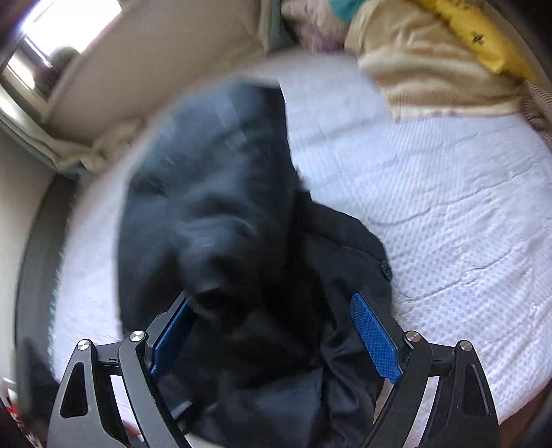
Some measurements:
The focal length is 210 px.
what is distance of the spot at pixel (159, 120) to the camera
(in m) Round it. 0.63 meters
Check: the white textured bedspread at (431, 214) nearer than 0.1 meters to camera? no
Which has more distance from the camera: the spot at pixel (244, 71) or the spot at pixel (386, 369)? the spot at pixel (244, 71)
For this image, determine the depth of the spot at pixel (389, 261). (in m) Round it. 0.19 meters
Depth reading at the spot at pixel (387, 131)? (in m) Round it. 0.25 meters
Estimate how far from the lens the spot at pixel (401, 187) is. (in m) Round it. 0.21 meters
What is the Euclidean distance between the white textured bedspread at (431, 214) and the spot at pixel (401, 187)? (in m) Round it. 0.05 meters
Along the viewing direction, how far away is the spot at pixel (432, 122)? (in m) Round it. 0.22 meters
